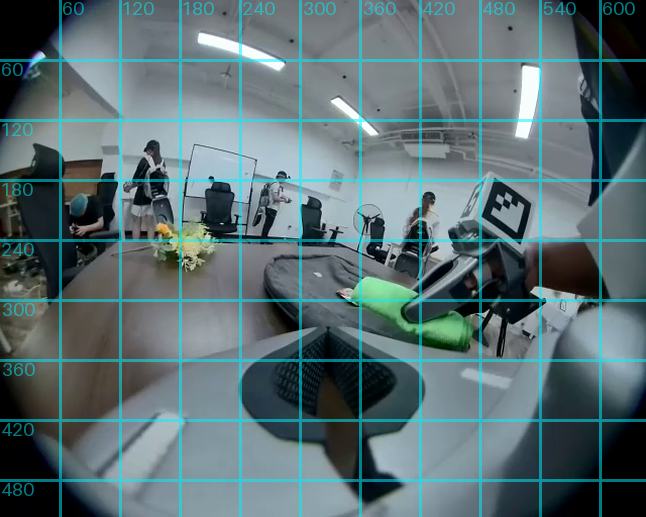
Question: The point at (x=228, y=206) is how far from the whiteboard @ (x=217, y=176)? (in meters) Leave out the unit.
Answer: 0.58

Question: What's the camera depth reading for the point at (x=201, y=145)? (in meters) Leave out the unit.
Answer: 1.76

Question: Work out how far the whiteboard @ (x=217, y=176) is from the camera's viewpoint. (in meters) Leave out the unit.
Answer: 2.13

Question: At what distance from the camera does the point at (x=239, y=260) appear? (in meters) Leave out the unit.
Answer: 0.45

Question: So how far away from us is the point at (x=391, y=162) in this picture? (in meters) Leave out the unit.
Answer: 3.50

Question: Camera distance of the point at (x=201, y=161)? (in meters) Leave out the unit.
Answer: 1.86

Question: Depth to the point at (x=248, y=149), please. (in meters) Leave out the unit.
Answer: 2.45

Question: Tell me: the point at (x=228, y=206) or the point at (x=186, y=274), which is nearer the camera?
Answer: point at (x=186, y=274)

